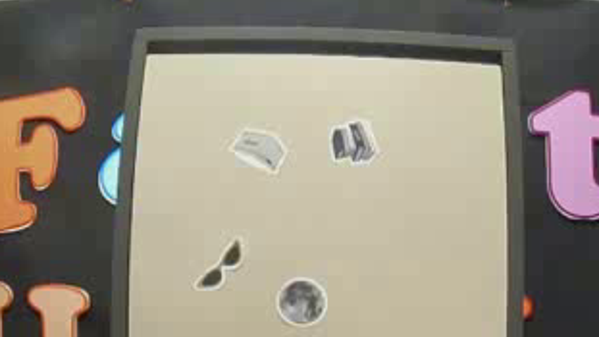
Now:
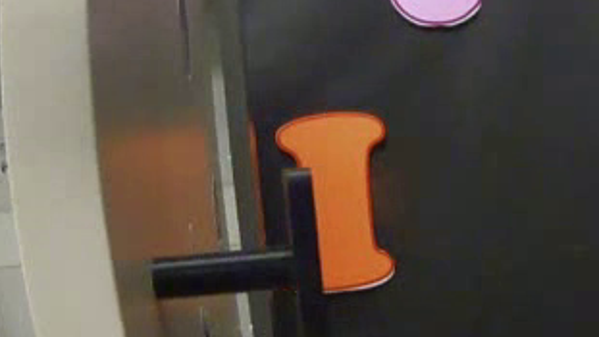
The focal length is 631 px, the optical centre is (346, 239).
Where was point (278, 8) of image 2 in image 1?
hidden
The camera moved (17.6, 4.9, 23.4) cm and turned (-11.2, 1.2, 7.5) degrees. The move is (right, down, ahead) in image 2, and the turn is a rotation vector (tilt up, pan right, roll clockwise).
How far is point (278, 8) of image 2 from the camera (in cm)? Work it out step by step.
In image 1: hidden, so can't triangulate
Depth ≈ 84.7 cm
